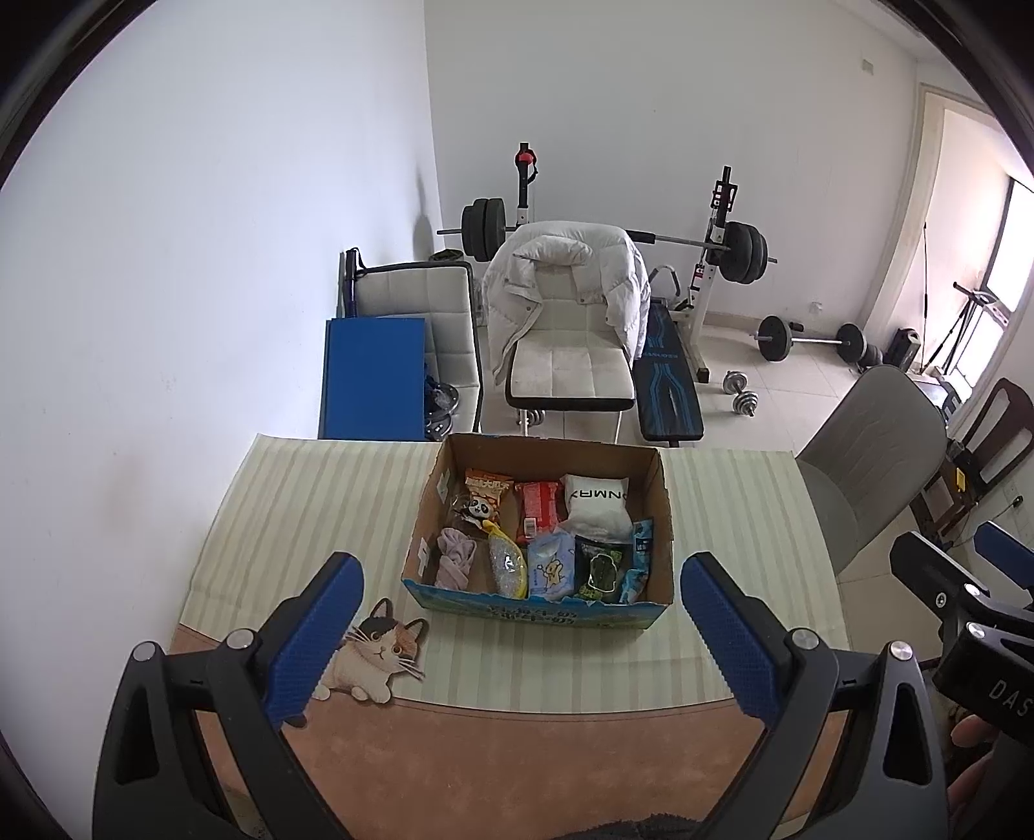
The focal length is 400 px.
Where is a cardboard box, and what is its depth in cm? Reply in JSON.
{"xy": [540, 605], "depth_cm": 42.1}
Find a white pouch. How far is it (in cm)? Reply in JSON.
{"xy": [598, 504], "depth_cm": 54.7}
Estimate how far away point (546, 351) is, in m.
1.36
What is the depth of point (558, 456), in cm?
58.7
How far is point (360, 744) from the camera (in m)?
0.36
